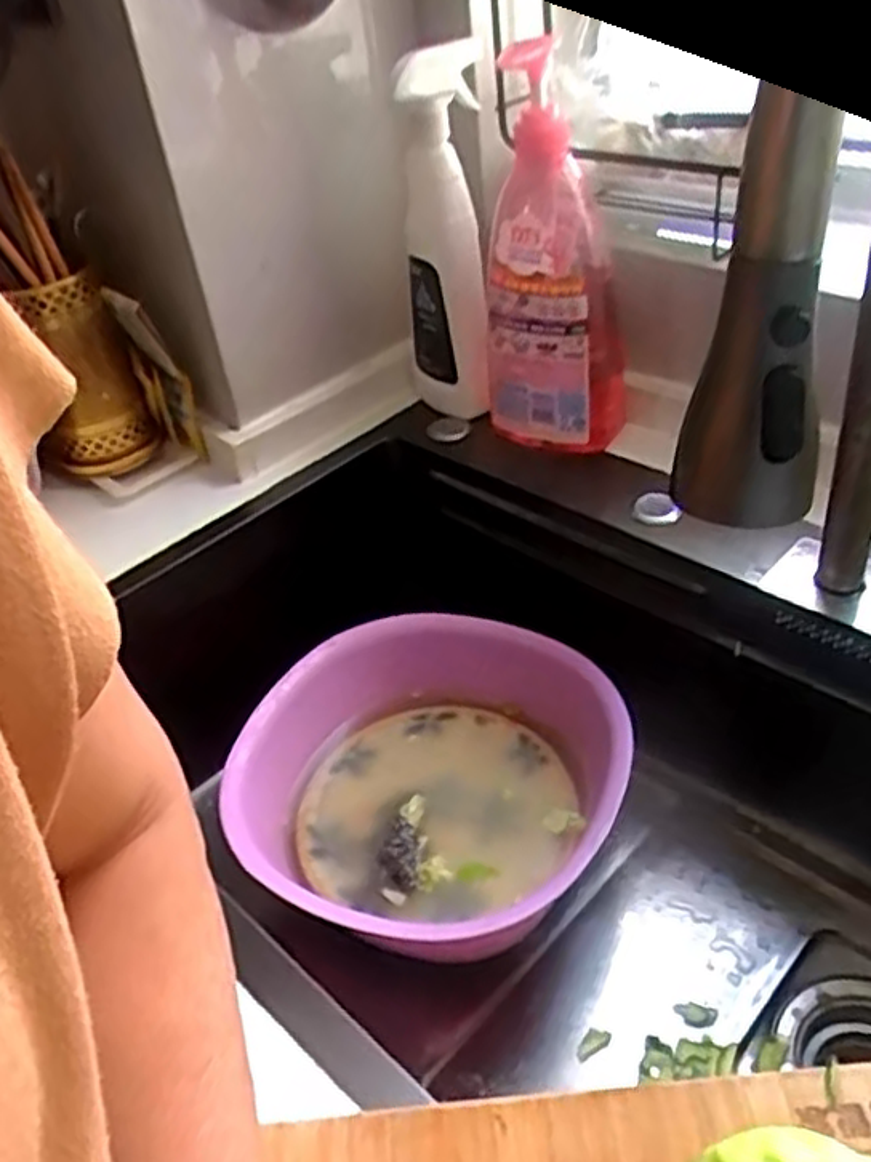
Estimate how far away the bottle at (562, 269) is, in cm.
63.3
